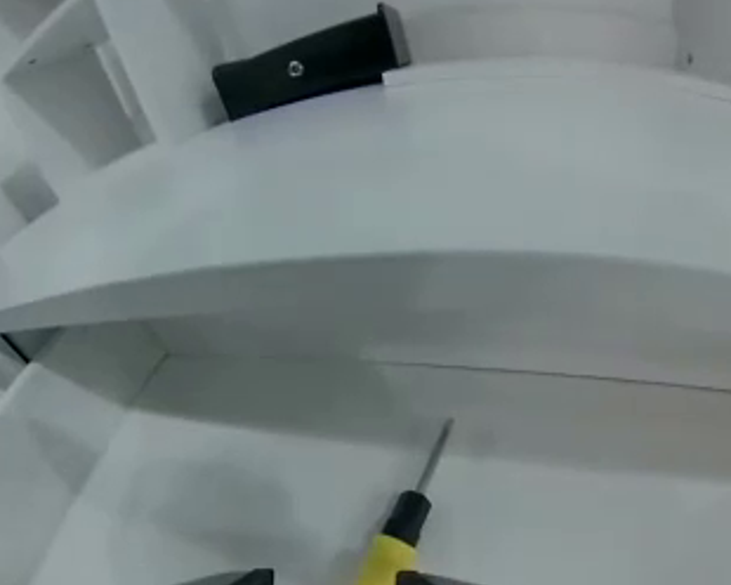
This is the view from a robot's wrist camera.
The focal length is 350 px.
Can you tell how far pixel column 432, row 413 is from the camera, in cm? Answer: Approx. 17.6 cm
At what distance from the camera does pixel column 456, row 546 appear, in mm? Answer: Approx. 120 mm
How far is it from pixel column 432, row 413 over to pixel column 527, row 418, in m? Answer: Approx. 0.049 m
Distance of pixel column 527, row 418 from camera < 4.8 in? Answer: No
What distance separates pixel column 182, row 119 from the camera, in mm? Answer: Approx. 465 mm
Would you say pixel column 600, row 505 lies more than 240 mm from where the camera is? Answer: No
